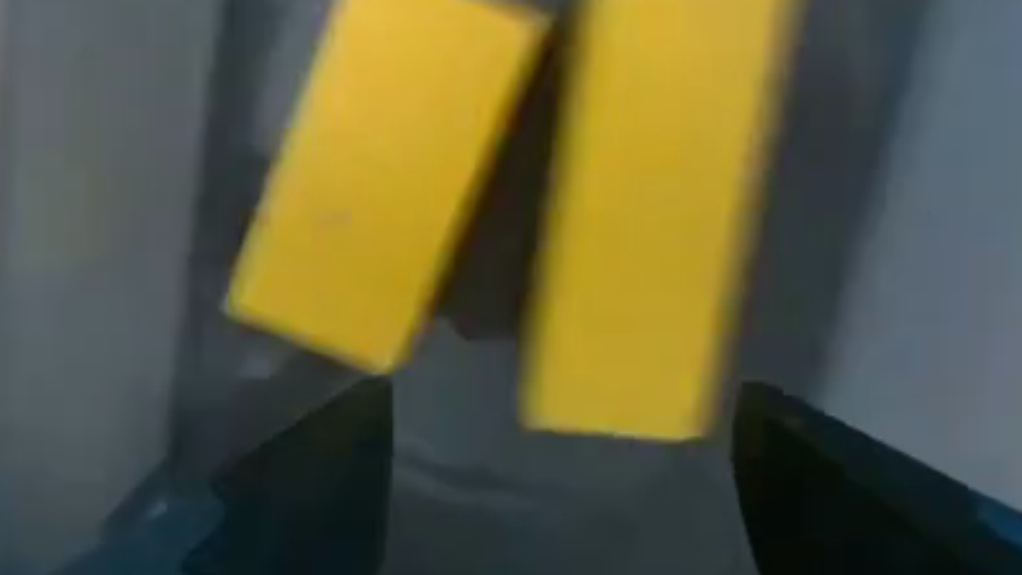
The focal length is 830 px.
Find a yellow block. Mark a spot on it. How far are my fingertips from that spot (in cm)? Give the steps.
Where the fingertips would meet: at (559, 414), depth ≈ 11.0 cm
Yellow block: at (432, 42), depth ≈ 13.0 cm
Forward = object depth - fingertip depth = 13.0 - 11.0 = 2.0 cm
Right of the fingertips ≈ -1.8 cm
Down from the fingertips ≈ -5.5 cm
Distance = sqrt(forward^2 + right^2 + down^2) = sqrt(2.0^2 + (-1.8)^2 + (-5.5)^2) = 6.1 cm
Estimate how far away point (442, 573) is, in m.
0.171
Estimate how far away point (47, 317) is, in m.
0.151
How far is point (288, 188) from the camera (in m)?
0.133
